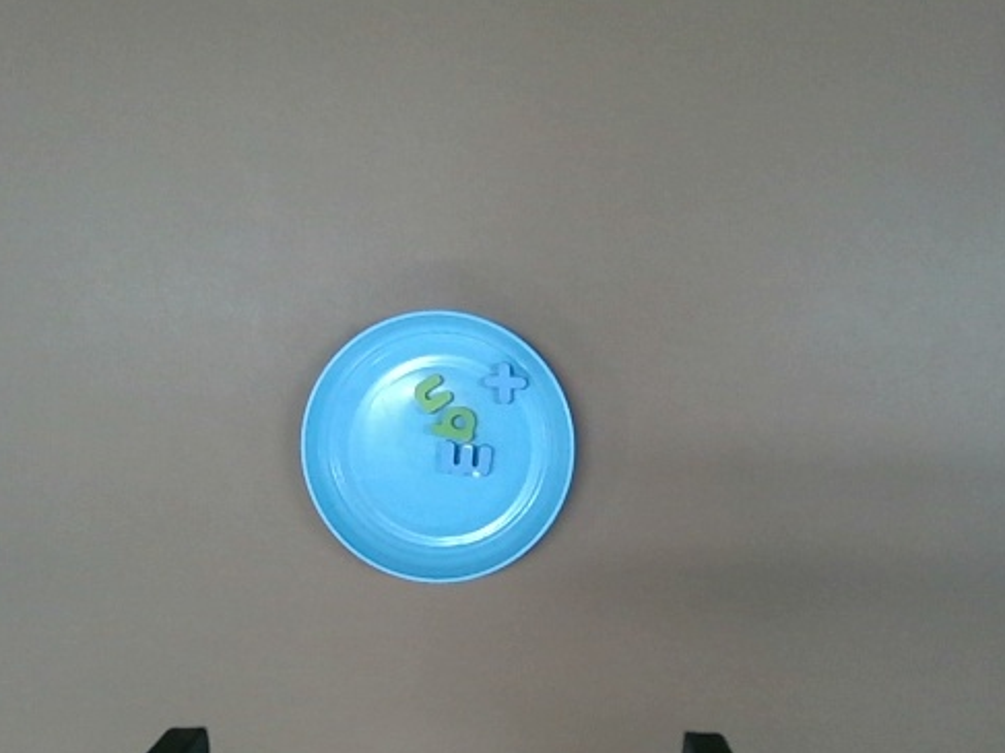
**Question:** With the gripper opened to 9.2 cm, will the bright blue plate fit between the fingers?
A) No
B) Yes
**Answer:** A)

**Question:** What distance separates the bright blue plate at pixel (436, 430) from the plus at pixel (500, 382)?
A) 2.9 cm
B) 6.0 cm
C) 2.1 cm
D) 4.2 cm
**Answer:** B)

